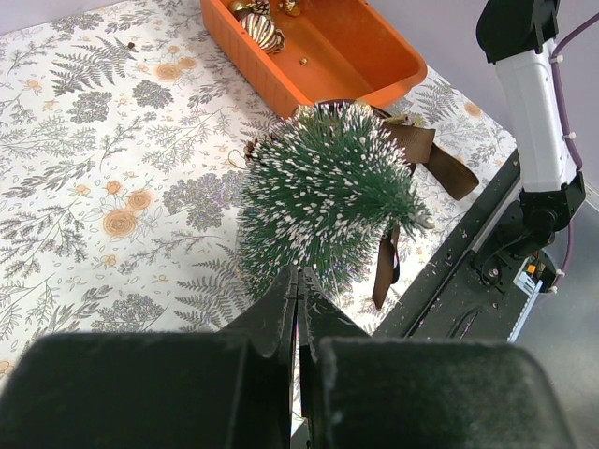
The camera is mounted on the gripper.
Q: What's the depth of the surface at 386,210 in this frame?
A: 10.8 centimetres.
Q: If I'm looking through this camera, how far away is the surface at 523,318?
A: 57.0 centimetres.
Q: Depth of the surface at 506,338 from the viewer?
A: 54.4 centimetres.
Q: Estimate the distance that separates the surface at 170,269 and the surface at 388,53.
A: 54.1 centimetres.
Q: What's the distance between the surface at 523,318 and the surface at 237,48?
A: 63.3 centimetres.
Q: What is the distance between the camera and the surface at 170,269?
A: 46.0 centimetres.
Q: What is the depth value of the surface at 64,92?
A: 53.4 centimetres.
